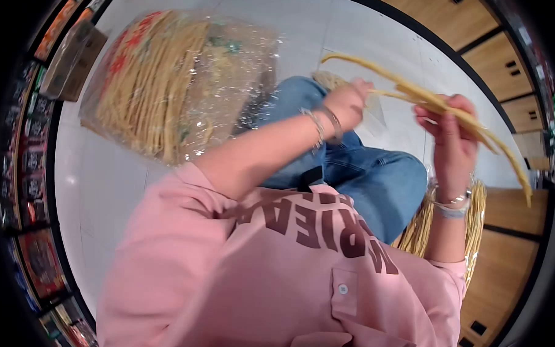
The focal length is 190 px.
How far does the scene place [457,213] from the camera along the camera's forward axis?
0.151m

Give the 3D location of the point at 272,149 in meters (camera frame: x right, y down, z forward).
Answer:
(-0.006, -0.027, 0.214)

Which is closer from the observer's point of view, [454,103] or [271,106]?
[454,103]

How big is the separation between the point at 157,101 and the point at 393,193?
59.3 centimetres

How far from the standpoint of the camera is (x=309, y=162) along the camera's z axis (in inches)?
16.89

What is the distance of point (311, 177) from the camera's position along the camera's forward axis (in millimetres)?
435

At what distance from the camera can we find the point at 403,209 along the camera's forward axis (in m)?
0.402

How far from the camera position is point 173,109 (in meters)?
0.338

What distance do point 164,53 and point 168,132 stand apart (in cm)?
19.4

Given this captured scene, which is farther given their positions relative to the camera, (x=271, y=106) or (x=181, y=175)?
(x=271, y=106)

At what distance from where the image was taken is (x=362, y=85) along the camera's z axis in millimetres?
265

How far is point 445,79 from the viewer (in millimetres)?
734

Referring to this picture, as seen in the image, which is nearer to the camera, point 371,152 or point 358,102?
point 358,102

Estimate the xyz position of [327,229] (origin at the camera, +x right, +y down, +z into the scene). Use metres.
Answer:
(0.060, 0.066, 0.211)

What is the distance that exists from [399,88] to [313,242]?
19.9 cm

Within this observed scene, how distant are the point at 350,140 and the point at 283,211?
0.447 meters

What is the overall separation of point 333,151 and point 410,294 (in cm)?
46.3

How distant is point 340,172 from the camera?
0.555 metres

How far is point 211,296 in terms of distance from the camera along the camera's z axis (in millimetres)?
94

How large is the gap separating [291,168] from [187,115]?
26.0 cm

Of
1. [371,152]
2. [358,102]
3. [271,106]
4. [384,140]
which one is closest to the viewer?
[358,102]

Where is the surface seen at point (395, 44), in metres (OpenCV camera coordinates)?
(0.646, -0.725, 0.706)

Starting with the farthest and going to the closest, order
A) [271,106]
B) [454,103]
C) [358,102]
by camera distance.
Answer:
[271,106] > [358,102] > [454,103]
